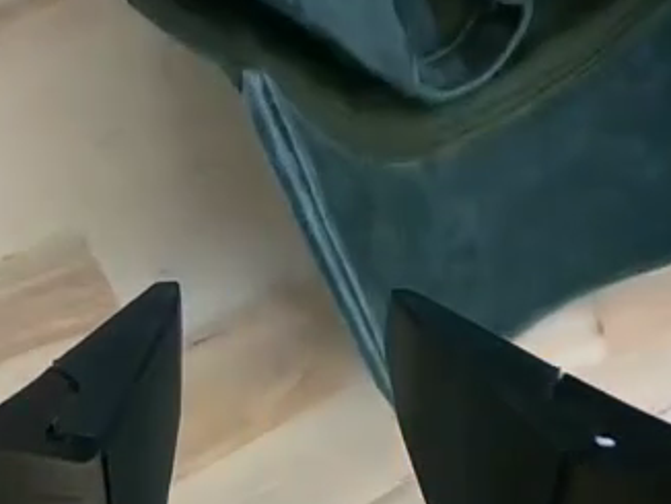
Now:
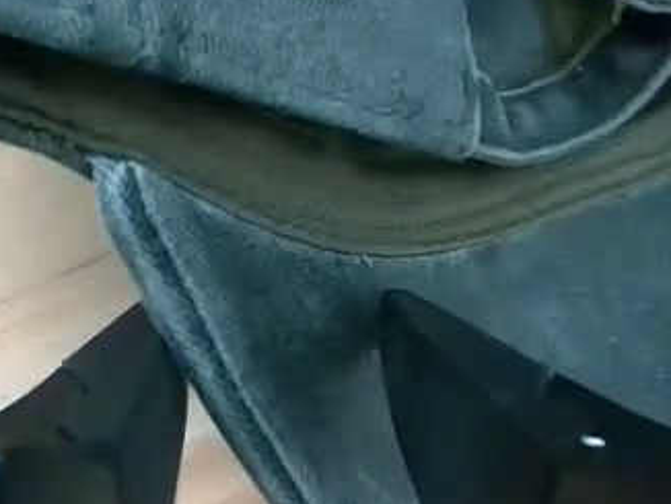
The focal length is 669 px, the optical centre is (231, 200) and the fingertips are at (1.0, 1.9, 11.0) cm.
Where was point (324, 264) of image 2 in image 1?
[348, 159]
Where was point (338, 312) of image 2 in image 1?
[358, 193]
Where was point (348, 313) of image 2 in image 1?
[359, 191]
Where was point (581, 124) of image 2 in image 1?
[469, 75]
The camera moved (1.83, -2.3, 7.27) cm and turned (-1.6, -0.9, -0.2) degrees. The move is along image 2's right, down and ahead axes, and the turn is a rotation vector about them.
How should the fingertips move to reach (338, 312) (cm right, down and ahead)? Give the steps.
Same point in image 1: (358, 193)
Lens distortion: small
Without the rotation = (358, 193) rotated by (1.6, 0.9, 0.2) degrees = (369, 175)
Parallax in y = 175 - 312 = -137 px
Pixels from centre = 175 - 200 = -25 px
Depth = (focal length × move down - pixels from centre × move ahead) / parallax = (669 × (-2.3) - (-25) × 7.27) / (-137) = (-1538.7 - (-181.75)) / (-137) = -1356.95 / (-137) = 9.9 cm
Right of the camera = (x - centre x) × depth / focal length = (338 - 231) × 9.9 / 669 = 1.6 cm
Down from the camera = (y - centre y) × depth / focal length = (312 - 200) × 9.9 / 669 = 1.7 cm
Offset = (right, down, depth) - fingertips = (1.6, 1.7, 9.9) - (1.0, 1.9, 11.0) = (0.6, -0.2, -1.1) cm
Between the fingers? yes
